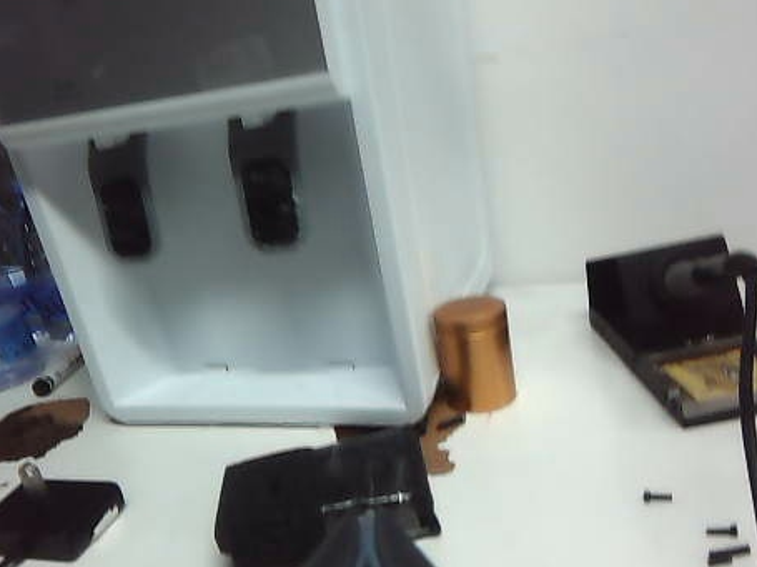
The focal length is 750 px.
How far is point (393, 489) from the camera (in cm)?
37.0
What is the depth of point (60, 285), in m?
0.514
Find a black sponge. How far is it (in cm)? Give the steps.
Pixel: (311, 504)
Opposite edges: (215, 528), (426, 479)
Size in the image = √((426 − 215)² + (528 − 479)²) = 217 px
Real size ≈ 10.6 cm
Depth = focal length × real size / size in the image = 750 × 10.6 / 217 = 36.6 cm
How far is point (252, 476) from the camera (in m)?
0.401
